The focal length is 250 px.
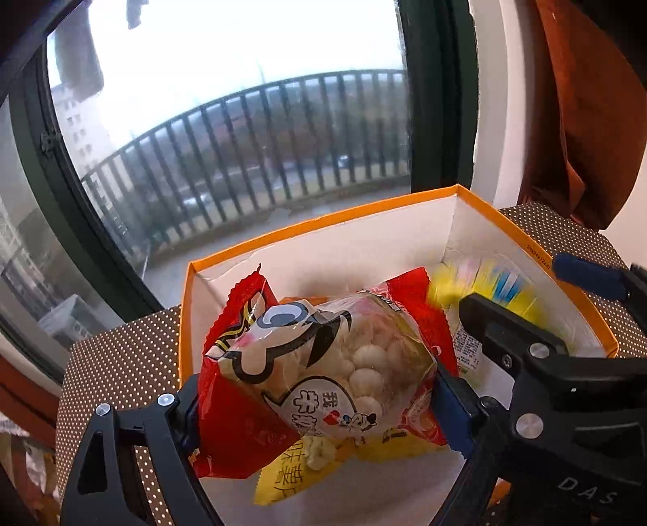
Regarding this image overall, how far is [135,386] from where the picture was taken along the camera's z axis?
0.244 metres

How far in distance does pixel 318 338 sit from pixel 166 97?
0.472 m

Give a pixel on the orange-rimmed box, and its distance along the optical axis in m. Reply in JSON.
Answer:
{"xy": [538, 259], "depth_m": 0.159}

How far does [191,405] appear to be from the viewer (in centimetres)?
6.6

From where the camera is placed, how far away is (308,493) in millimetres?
157

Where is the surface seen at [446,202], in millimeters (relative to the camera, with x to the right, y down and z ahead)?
(132, -88, 243)

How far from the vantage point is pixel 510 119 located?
29.5cm

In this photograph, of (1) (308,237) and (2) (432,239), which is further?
(2) (432,239)

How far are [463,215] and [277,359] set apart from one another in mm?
262

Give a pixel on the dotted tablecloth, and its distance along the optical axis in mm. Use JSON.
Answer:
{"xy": [121, 364], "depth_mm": 270}

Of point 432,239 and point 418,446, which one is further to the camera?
point 432,239

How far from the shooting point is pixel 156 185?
375 millimetres

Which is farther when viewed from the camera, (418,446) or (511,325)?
(418,446)

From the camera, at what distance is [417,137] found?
43.9 cm

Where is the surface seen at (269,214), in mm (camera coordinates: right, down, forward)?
(-122, -144, 506)

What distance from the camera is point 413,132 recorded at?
1.438 feet

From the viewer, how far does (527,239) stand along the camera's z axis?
167mm

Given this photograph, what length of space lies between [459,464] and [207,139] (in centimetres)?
56.6

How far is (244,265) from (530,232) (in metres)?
0.461
